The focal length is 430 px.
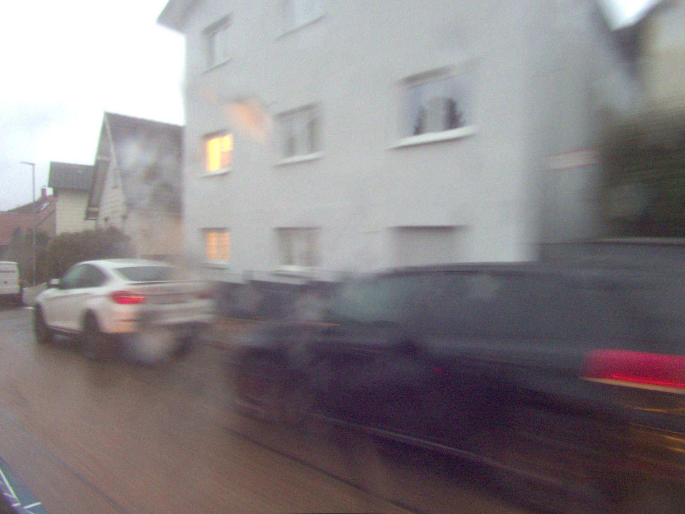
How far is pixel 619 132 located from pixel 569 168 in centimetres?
78

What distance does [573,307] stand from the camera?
2.51m

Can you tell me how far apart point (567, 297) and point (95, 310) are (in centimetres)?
649

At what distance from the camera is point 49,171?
3045cm

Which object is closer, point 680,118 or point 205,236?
point 680,118

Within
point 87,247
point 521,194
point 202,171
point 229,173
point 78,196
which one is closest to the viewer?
point 521,194

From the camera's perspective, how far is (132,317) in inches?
250

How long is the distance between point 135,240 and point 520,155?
54.0 feet

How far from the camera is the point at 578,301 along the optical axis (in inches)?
97.0

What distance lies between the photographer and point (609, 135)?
5355 mm

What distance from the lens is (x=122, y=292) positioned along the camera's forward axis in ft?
21.0

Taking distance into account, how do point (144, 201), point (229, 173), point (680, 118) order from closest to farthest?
point (680, 118) → point (229, 173) → point (144, 201)

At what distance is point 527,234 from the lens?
6.36 m

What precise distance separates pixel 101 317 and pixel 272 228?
4.54 m

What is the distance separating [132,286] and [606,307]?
6.15 meters

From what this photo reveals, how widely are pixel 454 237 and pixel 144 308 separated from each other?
5.12m

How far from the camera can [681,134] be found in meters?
4.78

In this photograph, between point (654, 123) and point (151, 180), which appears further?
point (151, 180)

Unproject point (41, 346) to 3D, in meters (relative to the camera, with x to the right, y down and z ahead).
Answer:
(-5.91, 1.70, 8.29)

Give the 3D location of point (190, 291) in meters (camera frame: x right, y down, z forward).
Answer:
(-2.52, 0.56, 7.05)

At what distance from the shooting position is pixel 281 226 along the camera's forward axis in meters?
9.97

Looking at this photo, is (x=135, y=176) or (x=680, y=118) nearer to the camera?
(x=680, y=118)

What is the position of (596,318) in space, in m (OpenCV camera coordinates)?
(1.42, 0.33, 2.42)
